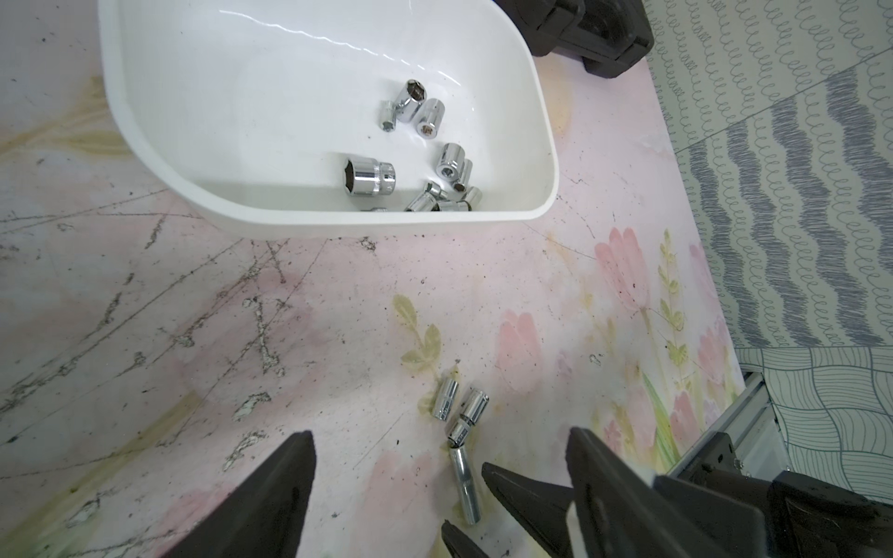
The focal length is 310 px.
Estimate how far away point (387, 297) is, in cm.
22.0
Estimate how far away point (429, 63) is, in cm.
27.2
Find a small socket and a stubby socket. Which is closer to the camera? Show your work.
Small socket: at (451, 161), depth ≈ 24.9 cm
Stubby socket: at (370, 177), depth ≈ 20.9 cm
Depths: 20.9 < 24.9
Answer: stubby socket
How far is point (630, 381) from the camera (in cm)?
34.5
